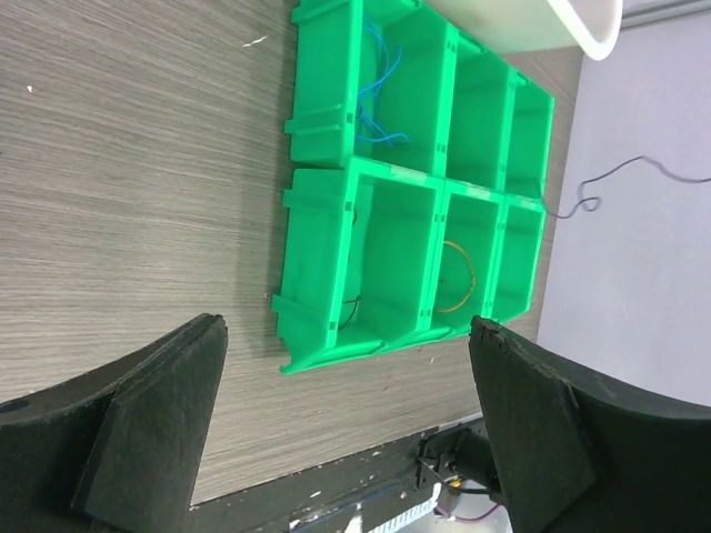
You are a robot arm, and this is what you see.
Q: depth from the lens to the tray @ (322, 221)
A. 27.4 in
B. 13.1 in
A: B
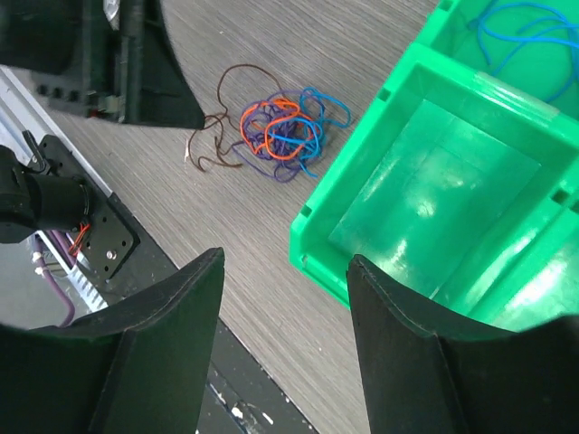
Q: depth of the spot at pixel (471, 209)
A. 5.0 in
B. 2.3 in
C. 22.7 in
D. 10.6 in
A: D
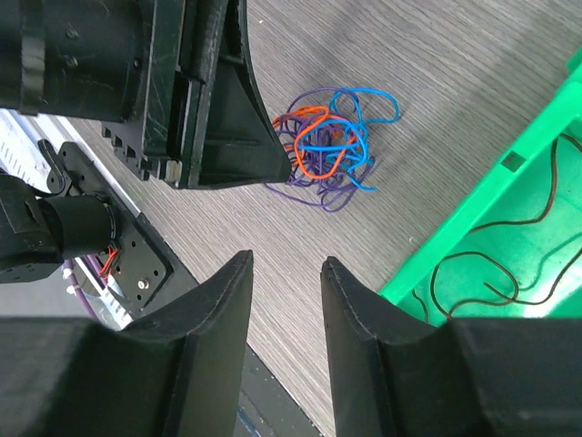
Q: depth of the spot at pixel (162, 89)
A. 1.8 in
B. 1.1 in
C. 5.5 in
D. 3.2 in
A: C
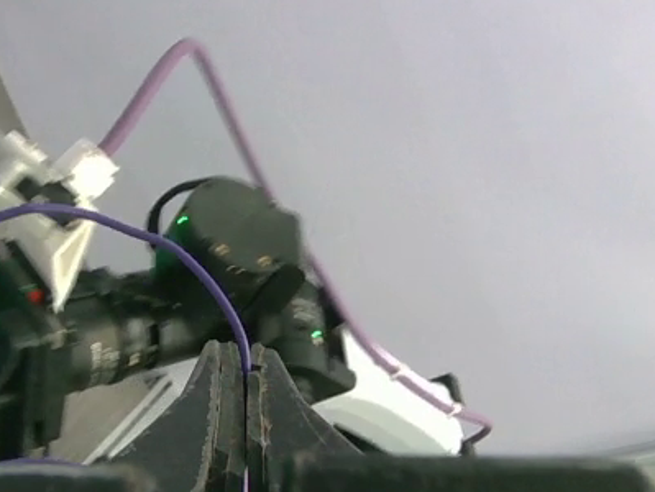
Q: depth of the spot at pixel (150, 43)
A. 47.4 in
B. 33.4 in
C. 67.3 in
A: B
